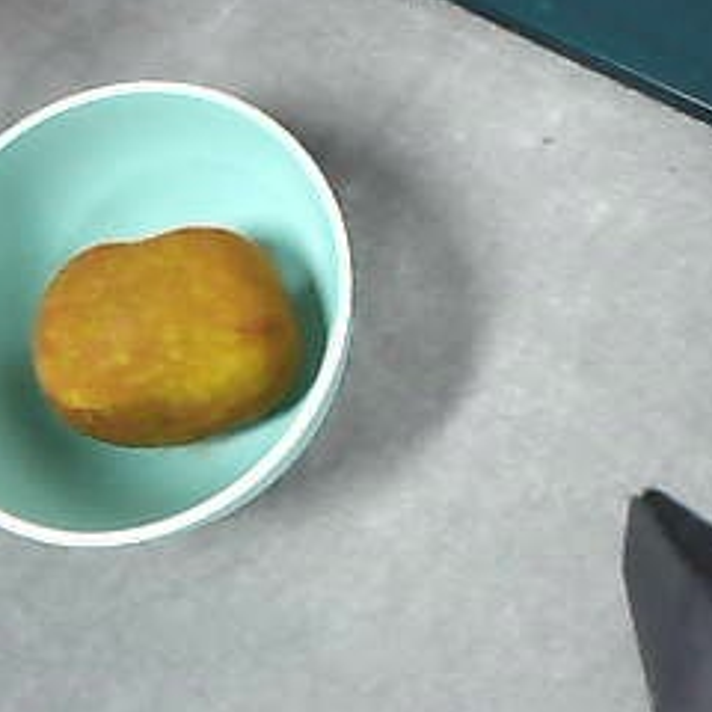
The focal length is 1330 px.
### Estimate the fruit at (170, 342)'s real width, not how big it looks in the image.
About 6.9 cm

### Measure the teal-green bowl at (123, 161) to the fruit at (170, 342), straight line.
About 6.4 cm

